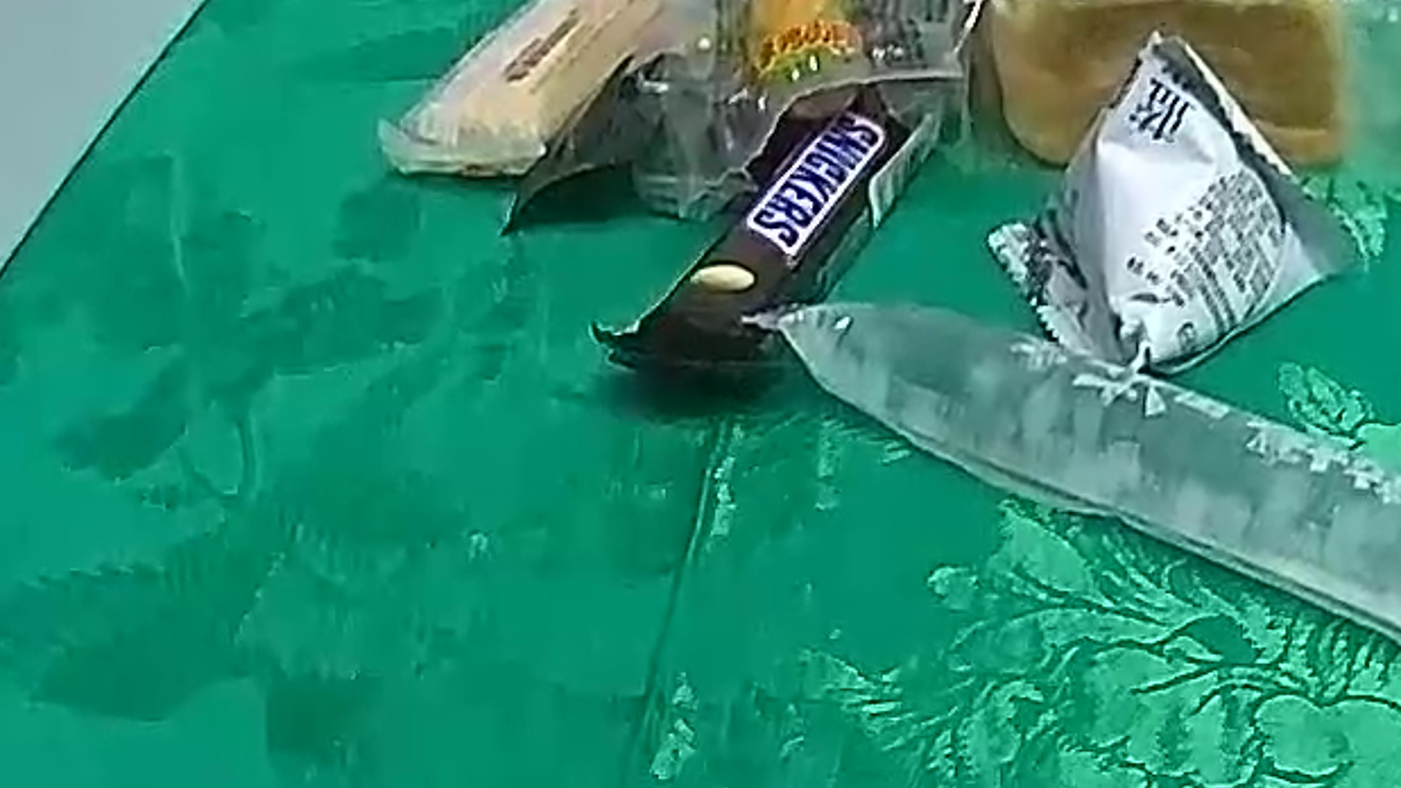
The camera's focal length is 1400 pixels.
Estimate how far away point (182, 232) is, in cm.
30.3
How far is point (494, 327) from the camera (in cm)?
26.3
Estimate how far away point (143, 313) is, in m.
0.28
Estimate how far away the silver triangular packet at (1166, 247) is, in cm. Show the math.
Actual size ≈ 4.2 cm
Endpoints: (1081, 145), (1241, 336)
Size in the image = √((1241 - 1081)² + (336 - 145)²) = 249 px
Distance = focal length × actual size / size in the image = 1400 × 4.2 / 249 = 23.6 cm
